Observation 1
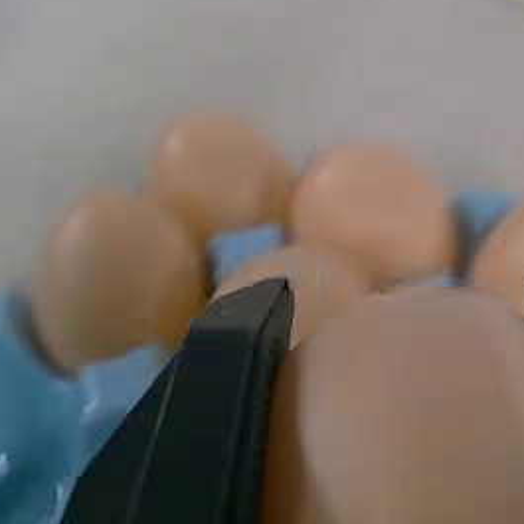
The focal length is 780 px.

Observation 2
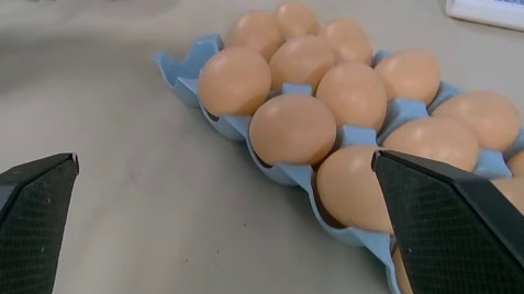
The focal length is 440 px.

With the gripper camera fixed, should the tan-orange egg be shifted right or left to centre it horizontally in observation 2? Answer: left
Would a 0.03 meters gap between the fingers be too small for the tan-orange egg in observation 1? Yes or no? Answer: yes
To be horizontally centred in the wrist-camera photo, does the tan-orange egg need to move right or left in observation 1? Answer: right
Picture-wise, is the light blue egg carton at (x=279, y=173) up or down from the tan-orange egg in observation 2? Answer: down
